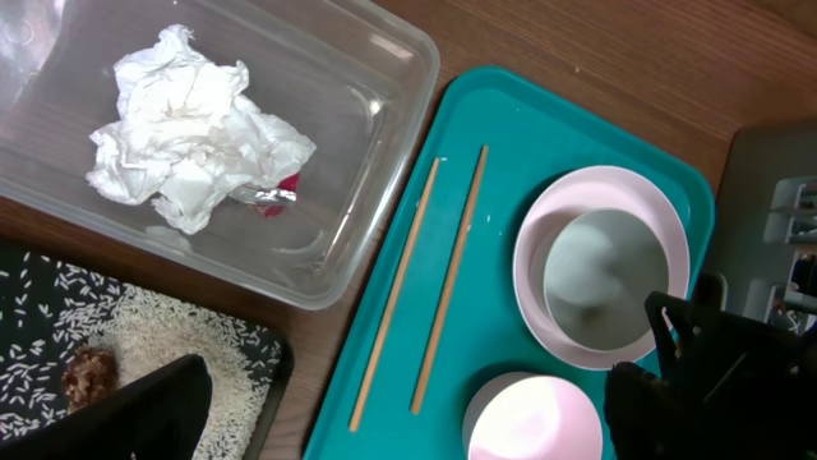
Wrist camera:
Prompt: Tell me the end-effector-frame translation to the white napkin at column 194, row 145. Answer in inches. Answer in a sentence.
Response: That's 5.5 in to the left, 0.2 in up and 7.6 in forward.

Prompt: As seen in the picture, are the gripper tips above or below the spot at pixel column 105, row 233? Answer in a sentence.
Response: The gripper tips appear below the spot at pixel column 105, row 233 in the picture.

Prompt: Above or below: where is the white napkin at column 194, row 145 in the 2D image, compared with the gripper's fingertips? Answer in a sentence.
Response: In the 2D image, the white napkin at column 194, row 145 is above the gripper's fingertips.

